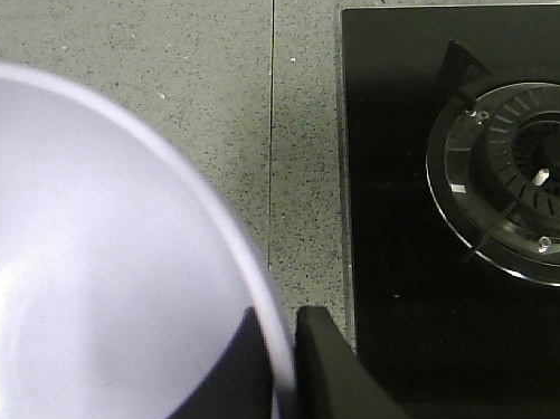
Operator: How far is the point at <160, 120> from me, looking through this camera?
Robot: 0.452 meters
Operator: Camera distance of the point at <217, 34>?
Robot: 0.489 meters
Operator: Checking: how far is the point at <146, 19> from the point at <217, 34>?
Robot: 0.067 meters
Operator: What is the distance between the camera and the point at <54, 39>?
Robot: 0.495 meters
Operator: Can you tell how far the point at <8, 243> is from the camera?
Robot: 0.159 meters
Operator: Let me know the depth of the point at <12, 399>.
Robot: 0.156 meters
